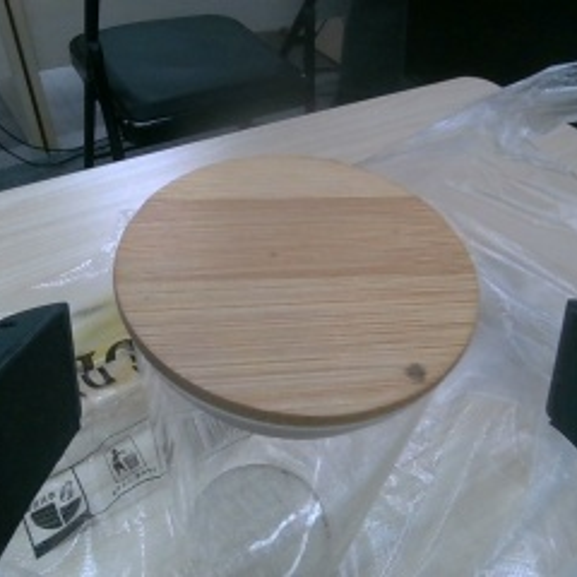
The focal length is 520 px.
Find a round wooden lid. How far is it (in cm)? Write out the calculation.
Position in the image: (296, 289)
Endpoints: (116, 292), (477, 292)
Apparent span = 477 - 116 = 361 px
Actual span: about 6.5 cm
Distance from the camera = focal length * actual span / apparent span = 520 * 6.5 / 361 = 9.4 cm
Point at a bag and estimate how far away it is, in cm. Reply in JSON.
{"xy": [94, 462], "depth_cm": 22.7}
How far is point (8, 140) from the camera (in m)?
1.555
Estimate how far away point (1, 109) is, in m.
1.650
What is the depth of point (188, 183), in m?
0.112
